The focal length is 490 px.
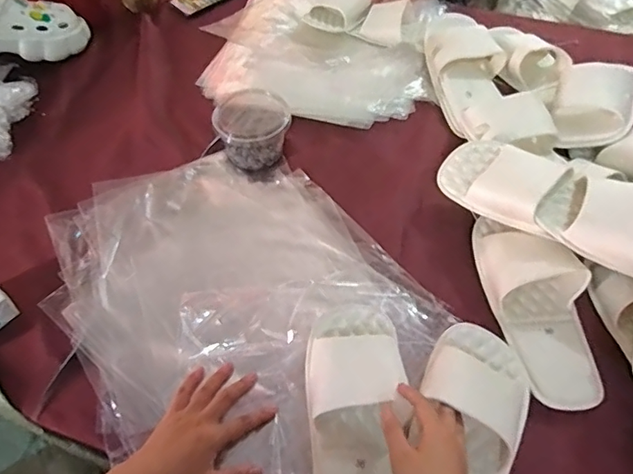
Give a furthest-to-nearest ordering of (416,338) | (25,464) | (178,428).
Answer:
(25,464) → (416,338) → (178,428)

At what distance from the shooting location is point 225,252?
67.1 centimetres

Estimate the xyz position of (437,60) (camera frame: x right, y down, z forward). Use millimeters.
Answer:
(203, -298, 851)

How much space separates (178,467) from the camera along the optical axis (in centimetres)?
48.5

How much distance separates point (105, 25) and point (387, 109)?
1.989 feet

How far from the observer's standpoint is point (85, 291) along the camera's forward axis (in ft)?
2.054

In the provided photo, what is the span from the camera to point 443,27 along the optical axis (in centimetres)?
87.4

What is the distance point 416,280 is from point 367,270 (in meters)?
0.065

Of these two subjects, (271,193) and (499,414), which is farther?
(271,193)

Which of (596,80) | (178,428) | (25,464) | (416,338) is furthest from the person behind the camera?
(596,80)

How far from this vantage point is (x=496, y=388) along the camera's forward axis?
55.7 cm

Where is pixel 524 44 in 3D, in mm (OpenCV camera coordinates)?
(335, -313, 832)

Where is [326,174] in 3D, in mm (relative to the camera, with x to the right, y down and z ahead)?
(14, -95, 754)

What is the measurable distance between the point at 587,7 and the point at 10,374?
3.910 ft

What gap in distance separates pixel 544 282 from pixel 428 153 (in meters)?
0.253

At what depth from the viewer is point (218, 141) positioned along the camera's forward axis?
77.8 centimetres

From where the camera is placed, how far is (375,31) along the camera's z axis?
91.4 cm

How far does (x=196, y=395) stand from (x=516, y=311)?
1.304 ft

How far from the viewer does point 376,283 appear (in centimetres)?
64.8

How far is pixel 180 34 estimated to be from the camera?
958 millimetres

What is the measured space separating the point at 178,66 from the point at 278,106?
27.7 cm

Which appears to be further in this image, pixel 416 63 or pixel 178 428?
pixel 416 63

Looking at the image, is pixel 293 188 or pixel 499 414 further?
pixel 293 188
